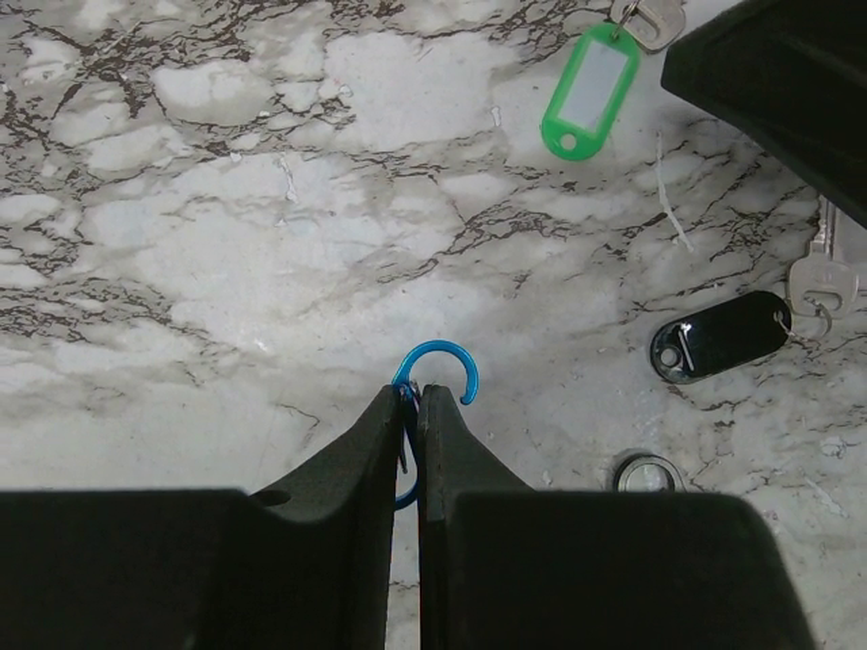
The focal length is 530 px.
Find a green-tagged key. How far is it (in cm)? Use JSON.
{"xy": [600, 71], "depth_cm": 18.2}
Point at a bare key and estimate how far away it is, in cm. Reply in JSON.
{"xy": [820, 276], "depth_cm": 18.0}
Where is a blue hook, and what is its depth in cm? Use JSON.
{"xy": [435, 345], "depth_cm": 17.7}
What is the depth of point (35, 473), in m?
0.176
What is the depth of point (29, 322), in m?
0.177
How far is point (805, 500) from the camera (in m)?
0.180
